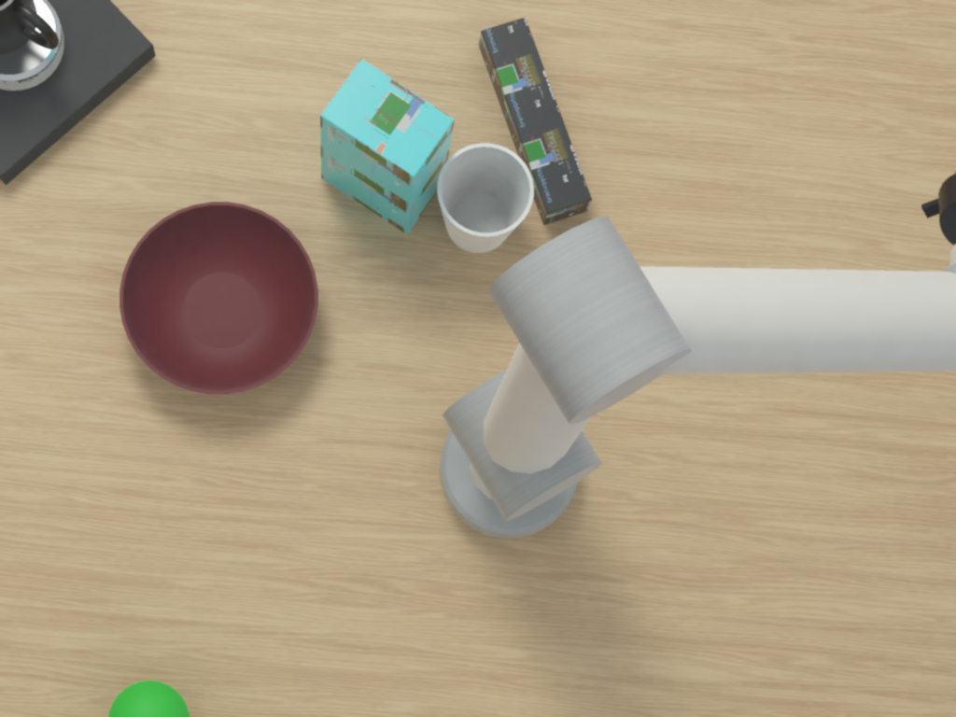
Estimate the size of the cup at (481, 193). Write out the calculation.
True size ~ 8.6 cm
Edge pixels: (448, 231), (516, 155)
Apparent size = sqrt((516 - 448)**2 + (231 - 155)**2) = 102 px
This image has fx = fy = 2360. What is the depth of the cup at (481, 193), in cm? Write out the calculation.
Depth = focal length * true size / apparent size = 2360 * 8.6 / 102 = 199.0 cm
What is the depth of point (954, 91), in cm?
212.1
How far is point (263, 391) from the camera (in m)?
2.028
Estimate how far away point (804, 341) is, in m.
1.515
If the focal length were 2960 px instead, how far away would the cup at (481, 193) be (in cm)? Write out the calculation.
Depth = focal length * true size / apparent size = 2960 * 8.6 / 102 = 249.6 cm
